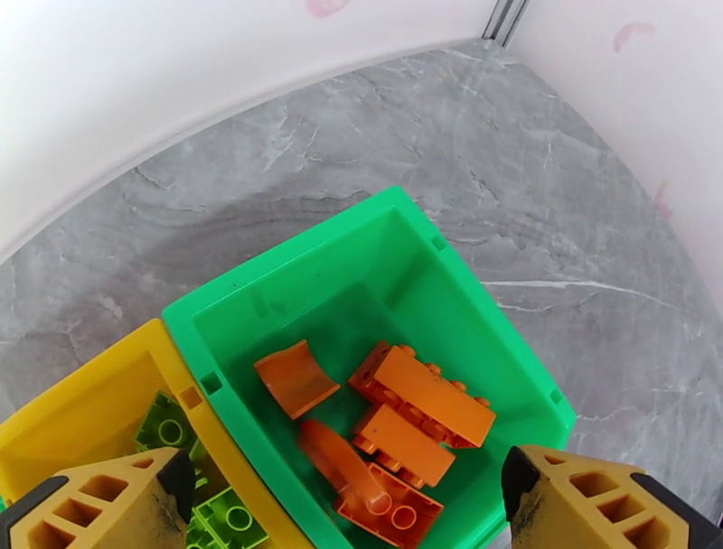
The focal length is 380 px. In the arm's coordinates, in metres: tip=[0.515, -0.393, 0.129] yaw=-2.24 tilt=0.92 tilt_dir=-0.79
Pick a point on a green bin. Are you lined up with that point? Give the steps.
Green bin: at (299, 239)
Spot straight below the gripper: (326, 461)
Gap right in the image ≈ -0.018 m
Gap up in the image ≈ 0.089 m
Image right, in the arm's axes = (cos(yaw), sin(yaw)) = (cos(-2.24), sin(-2.24)) = (-0.620, -0.784)
Image up, in the arm's axes = (-sin(yaw), cos(yaw)) = (0.784, -0.620)
Move = gap right × image right + gap up × image up = -0.018 × (-0.620, -0.784) + 0.089 × (0.784, -0.620) = (0.081, -0.041) m
New position = tip + move = (0.515, -0.393) + (0.081, -0.041) = (0.596, -0.434) m
Length of the move = √(0.081² + (-0.041)²) = 0.091 m
Lined up (within 0.02 m)? 0.091 ≥ 0.02, so no
